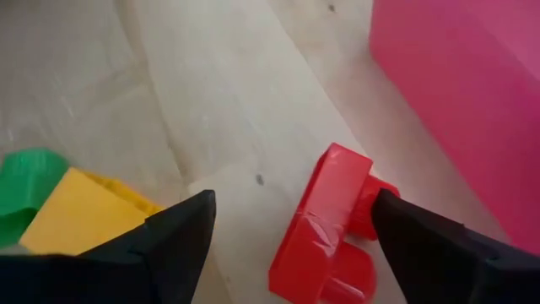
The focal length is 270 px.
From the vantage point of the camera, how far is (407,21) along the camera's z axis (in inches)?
4.43

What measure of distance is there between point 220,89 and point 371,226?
11.0 cm

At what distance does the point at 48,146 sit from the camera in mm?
163

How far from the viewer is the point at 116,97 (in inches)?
6.60

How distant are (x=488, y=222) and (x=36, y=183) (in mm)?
218

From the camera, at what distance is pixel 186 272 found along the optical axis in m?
0.078

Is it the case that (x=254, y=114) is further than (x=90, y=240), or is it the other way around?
(x=254, y=114)

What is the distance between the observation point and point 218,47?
0.557 feet

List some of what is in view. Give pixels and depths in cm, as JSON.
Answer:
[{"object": "red block", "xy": [332, 224], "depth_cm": 10.4}]

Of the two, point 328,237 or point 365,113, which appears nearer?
point 328,237

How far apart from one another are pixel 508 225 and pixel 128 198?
17.6 cm

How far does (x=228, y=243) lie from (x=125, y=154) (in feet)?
0.260

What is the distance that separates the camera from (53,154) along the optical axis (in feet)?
0.499

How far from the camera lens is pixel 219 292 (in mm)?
131

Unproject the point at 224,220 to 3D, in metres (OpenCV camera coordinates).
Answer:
(-0.024, 0.035, 0.140)

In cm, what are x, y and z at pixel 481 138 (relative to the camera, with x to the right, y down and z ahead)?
(8.3, -0.6, 10.7)

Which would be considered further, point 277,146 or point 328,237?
point 277,146

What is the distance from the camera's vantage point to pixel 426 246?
75 mm
